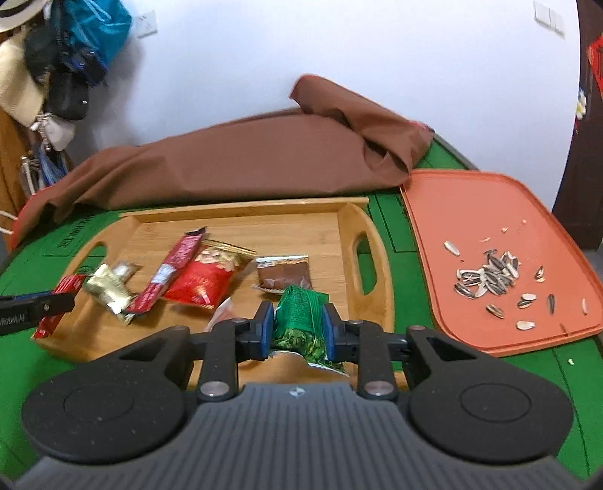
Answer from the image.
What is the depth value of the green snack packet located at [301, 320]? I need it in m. Somewhere near 0.132 m.
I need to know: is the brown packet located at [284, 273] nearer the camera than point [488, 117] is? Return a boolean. true
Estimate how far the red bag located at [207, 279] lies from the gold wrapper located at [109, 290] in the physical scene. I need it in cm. 12.8 cm
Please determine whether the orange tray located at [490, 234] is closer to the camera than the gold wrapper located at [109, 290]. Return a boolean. false
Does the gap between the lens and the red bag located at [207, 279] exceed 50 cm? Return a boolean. false
